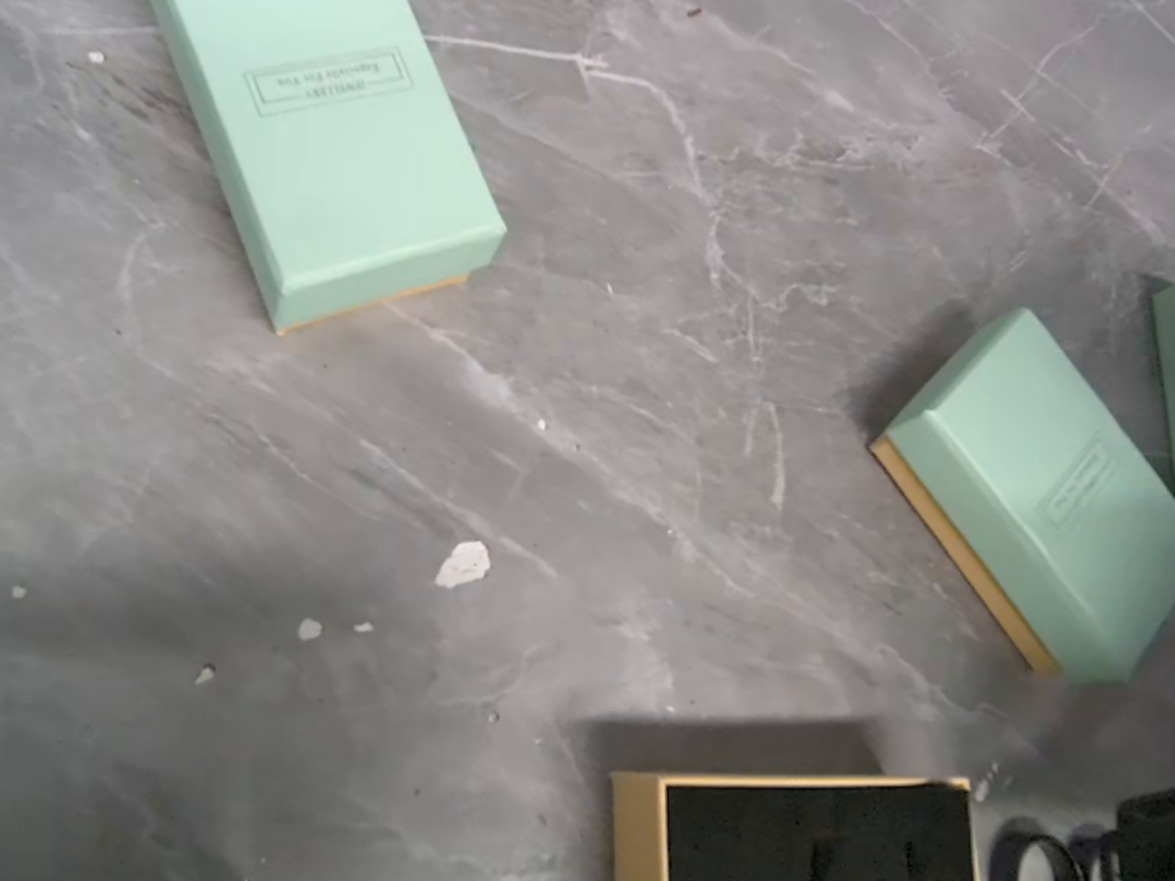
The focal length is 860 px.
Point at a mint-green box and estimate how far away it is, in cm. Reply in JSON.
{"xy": [347, 168], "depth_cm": 17.6}
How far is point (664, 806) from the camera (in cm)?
17.1
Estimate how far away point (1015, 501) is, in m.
0.213
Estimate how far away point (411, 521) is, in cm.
19.1
